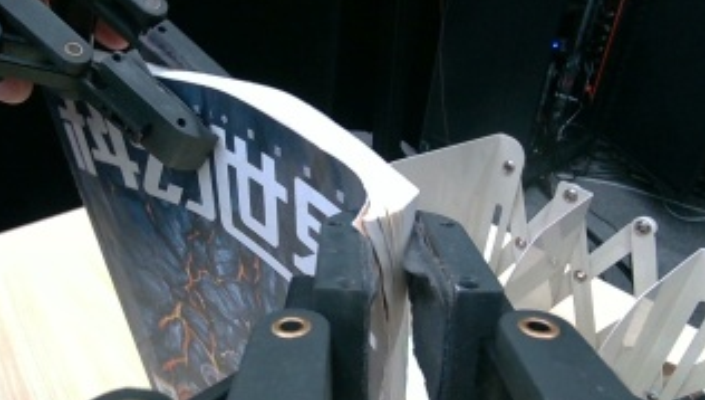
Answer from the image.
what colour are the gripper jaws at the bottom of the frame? Black / very dark grey
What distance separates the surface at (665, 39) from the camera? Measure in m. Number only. 1.67
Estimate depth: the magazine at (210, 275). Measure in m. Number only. 0.19
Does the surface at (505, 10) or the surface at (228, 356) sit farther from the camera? surface at (505, 10)
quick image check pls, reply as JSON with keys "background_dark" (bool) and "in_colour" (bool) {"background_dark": true, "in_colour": true}
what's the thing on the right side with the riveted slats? A metal folding rack, looks like a bookend or file holder
